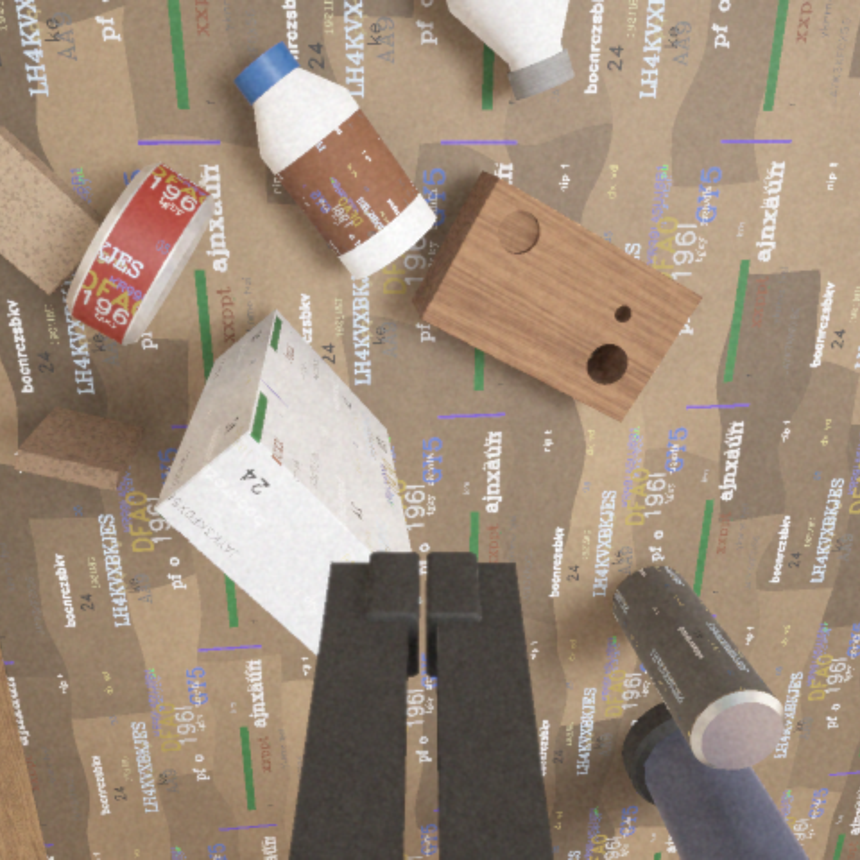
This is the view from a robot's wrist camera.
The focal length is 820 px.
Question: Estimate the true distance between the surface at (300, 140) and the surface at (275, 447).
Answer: 16 cm.

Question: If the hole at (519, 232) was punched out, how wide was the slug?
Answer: 2 cm.

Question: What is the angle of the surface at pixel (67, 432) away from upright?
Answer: 0 deg.

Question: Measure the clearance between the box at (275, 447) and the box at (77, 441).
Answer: 6 cm.

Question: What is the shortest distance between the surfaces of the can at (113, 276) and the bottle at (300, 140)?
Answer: 3 cm.

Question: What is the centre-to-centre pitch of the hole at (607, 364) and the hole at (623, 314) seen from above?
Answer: 3 cm.

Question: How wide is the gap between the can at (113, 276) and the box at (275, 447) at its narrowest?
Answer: 4 cm.

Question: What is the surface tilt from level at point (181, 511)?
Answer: 0 deg.

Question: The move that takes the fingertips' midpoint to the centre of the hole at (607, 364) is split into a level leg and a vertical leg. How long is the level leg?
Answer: 14 cm.

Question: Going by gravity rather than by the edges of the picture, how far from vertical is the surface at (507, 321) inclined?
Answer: 90 deg.

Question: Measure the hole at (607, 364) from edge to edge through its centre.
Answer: 2 cm.

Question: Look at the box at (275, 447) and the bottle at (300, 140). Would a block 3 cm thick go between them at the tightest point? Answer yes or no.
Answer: Yes.

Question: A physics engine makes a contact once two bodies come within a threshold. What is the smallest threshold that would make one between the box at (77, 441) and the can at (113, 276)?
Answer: 6 cm.

